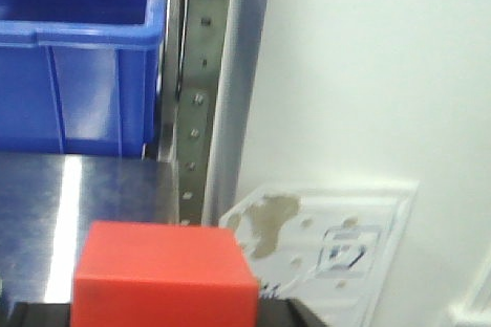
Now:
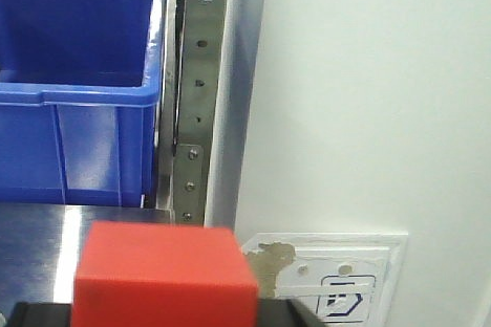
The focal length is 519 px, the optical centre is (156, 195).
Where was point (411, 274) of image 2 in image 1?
[417, 226]
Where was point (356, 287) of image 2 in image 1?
[359, 240]
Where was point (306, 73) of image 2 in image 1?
[321, 15]
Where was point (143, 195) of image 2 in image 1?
[144, 144]
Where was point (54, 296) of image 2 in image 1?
[53, 252]
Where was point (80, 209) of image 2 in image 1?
[79, 159]
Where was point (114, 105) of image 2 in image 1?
[115, 47]
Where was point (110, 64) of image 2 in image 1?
[110, 2]
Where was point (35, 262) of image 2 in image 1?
[31, 216]
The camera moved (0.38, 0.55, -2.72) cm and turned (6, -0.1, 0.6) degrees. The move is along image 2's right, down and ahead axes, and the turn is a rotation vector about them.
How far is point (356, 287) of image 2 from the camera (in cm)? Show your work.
Match in image 1: (359, 240)
Lens distortion: small
Corrected for the turn = (359, 240) rotated by (-6, 0.1, -0.6) degrees = (364, 293)
Shift in x = 364 - 356 = 8 px, too small to triangulate
Depth by eye ≈ 89.2 cm
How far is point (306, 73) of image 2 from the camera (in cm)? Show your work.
Match in image 1: (321, 15)
Lens distortion: small
Corrected for the turn = (321, 15) rotated by (-6, 0.1, -0.6) degrees = (315, 72)
Shift in x = 315 - 306 = 9 px, too small to triangulate
Depth by eye ≈ 70.5 cm
